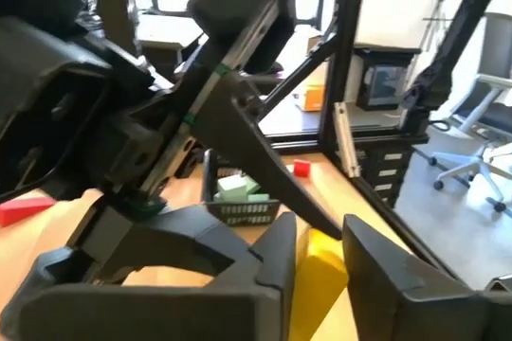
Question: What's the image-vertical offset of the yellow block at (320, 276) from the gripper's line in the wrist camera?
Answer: down 6 mm

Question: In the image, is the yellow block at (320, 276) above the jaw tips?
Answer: no

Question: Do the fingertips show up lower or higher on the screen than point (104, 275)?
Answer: higher

